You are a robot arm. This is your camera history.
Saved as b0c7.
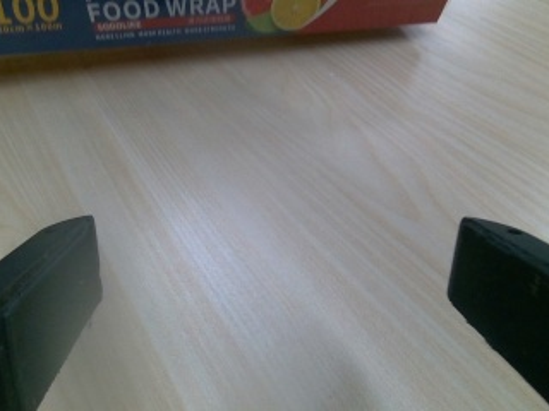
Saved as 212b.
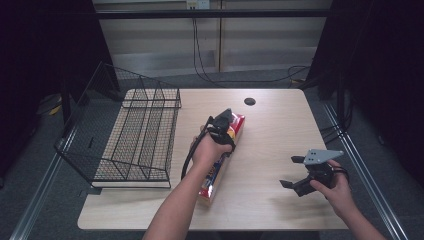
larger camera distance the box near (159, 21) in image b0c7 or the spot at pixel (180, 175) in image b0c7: box near (159, 21) in image b0c7
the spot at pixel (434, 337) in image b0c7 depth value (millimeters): 151
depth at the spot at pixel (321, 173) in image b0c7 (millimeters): 194
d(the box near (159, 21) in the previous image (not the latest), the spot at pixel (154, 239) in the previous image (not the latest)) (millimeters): 136
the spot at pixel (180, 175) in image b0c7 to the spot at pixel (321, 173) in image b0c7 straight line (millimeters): 72
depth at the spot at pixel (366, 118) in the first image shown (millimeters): 222
